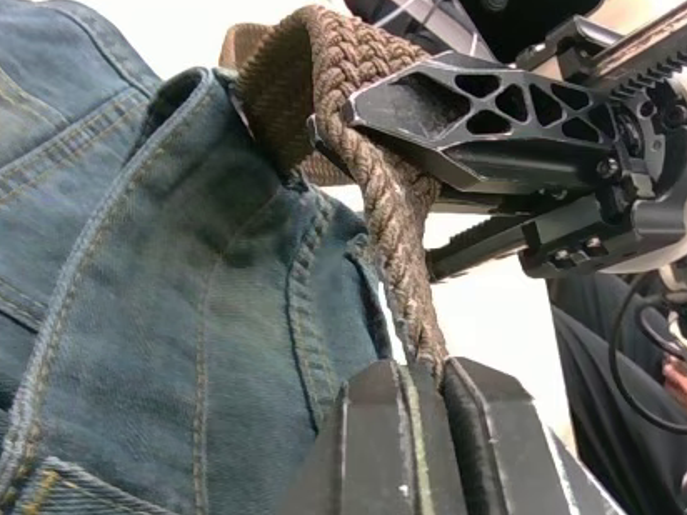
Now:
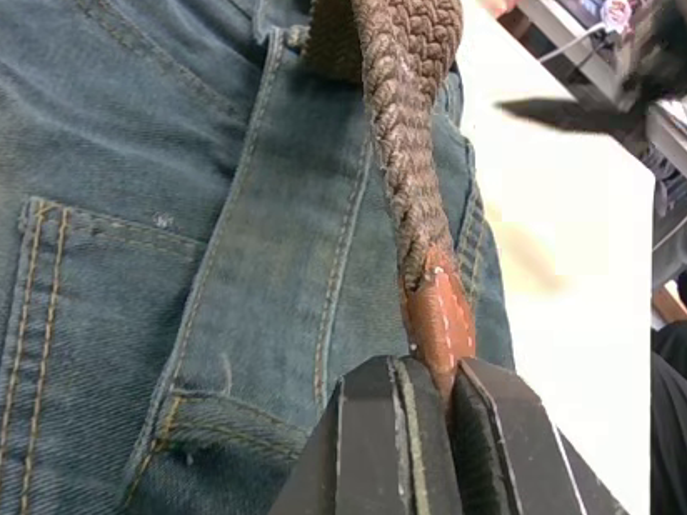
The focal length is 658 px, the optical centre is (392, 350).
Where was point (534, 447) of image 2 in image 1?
on the gripper
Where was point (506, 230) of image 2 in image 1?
hidden
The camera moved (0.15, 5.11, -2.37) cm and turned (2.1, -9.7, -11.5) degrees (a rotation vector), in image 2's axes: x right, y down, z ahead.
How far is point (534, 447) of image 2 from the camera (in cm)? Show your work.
Match in image 1: it moves with the camera, so can't triangulate
Depth by eye ≈ 6.9 cm
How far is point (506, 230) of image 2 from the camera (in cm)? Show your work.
Match in image 1: hidden, so can't triangulate
Depth by eye ≈ 31.9 cm
